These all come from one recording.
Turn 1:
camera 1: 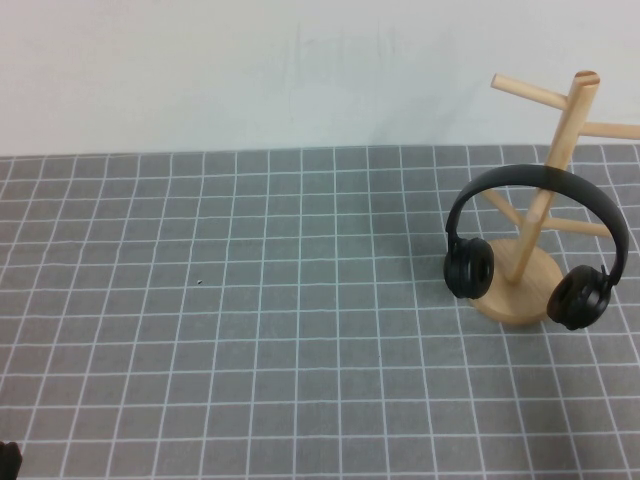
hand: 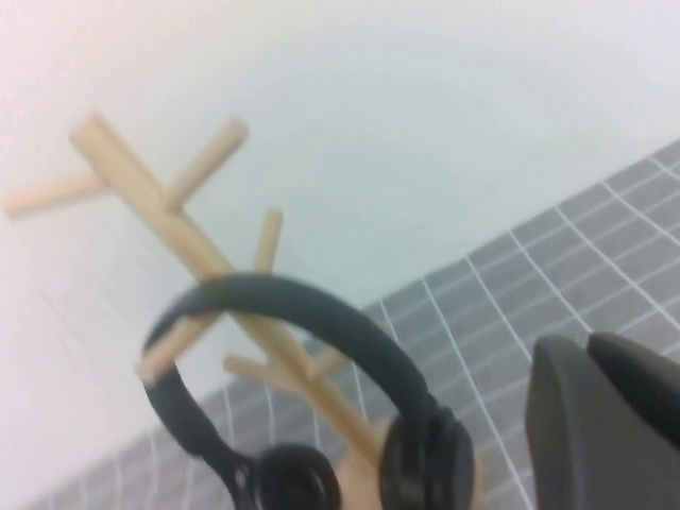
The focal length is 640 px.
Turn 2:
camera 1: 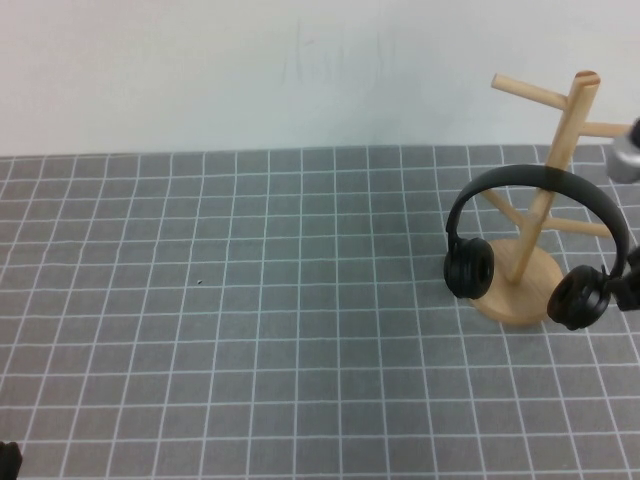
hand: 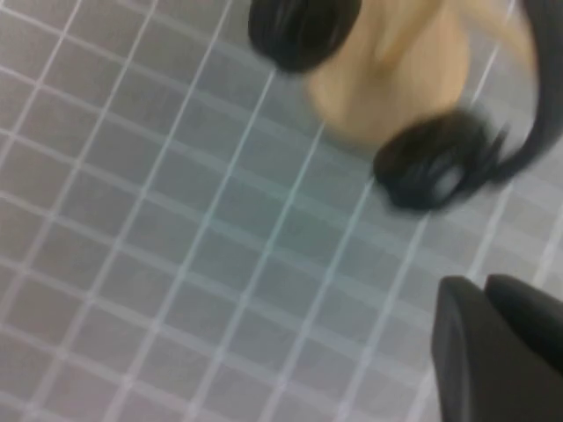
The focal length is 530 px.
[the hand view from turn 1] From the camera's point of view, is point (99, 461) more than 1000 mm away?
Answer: No
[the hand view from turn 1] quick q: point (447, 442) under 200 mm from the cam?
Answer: No
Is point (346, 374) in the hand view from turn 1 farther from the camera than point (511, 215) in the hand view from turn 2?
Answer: Yes
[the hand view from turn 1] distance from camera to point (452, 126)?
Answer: 610 mm
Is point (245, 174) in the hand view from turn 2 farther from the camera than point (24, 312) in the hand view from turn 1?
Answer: No
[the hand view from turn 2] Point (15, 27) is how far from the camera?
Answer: 381 mm
